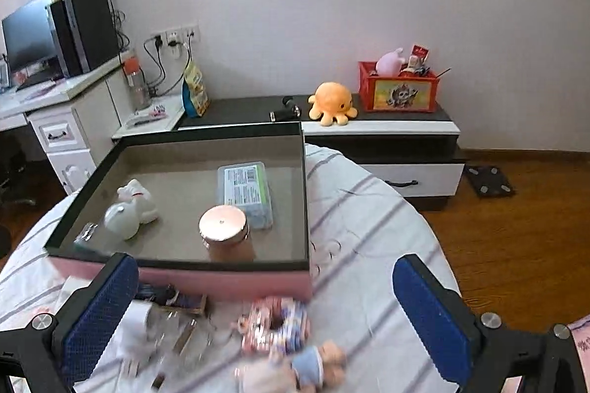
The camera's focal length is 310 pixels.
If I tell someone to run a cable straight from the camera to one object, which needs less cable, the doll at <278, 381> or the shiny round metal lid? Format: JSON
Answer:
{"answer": "the doll"}
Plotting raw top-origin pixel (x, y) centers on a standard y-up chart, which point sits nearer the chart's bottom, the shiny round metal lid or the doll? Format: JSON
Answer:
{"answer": "the shiny round metal lid"}
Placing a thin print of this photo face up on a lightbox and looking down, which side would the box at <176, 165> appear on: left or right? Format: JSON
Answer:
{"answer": "left"}
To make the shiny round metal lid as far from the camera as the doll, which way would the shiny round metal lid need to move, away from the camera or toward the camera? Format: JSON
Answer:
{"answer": "toward the camera"}
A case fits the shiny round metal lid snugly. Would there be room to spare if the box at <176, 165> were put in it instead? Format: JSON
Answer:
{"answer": "no"}
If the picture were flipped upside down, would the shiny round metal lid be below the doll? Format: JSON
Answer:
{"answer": "yes"}
